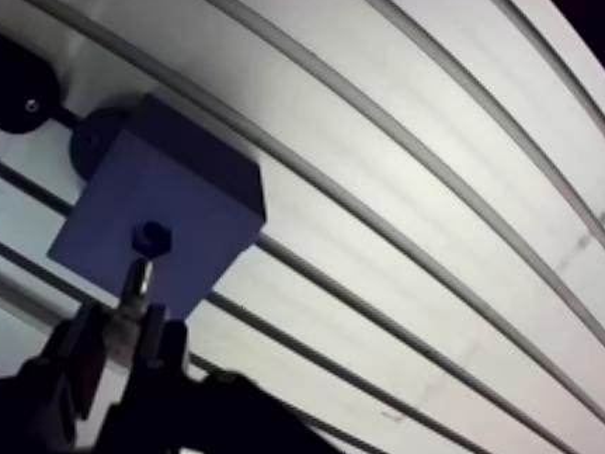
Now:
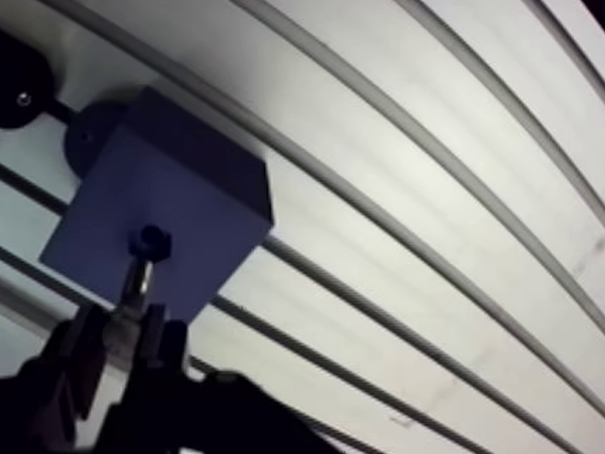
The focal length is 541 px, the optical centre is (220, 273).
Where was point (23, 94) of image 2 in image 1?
[31, 101]
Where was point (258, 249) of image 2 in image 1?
[252, 246]
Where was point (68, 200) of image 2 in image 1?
[72, 201]
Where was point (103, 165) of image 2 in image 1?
[107, 167]
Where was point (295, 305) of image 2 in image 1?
[288, 302]
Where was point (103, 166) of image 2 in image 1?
[107, 169]
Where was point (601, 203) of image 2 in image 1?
[582, 201]
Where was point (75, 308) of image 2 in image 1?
[76, 306]
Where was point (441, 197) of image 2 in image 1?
[426, 197]
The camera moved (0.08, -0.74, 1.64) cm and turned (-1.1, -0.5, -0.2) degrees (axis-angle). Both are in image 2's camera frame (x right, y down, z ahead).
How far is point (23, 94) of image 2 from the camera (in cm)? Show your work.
Match in image 1: (31, 101)
Lens distortion: too large to triangulate
Estimated depth ≈ 24.8 cm
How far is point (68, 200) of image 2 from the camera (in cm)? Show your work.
Match in image 1: (72, 201)
Lens distortion: too large to triangulate
Estimated depth ≈ 29.2 cm
